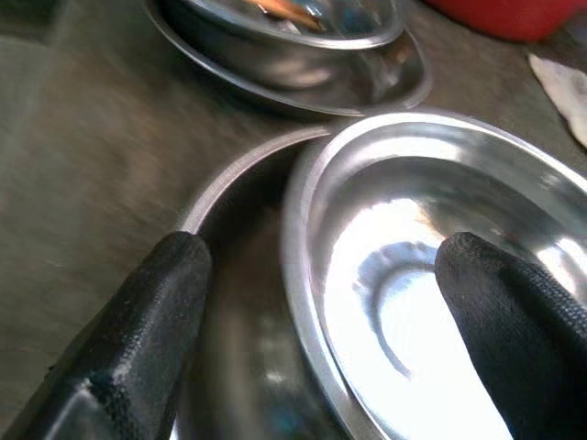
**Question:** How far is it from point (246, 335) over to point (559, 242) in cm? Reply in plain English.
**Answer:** My estimate is 14.2cm.

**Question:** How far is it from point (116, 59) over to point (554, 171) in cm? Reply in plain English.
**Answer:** My estimate is 21.3cm.

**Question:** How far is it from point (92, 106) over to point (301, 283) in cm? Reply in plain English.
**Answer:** My estimate is 13.5cm.

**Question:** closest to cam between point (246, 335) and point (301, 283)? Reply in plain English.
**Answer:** point (301, 283)

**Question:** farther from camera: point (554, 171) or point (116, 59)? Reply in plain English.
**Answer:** Point (116, 59) lies farther out.

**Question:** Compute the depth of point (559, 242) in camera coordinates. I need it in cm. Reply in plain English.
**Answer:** That's 16.5cm.

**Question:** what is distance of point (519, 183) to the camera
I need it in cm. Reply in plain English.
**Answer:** Roughly 16.4cm from the viewpoint.

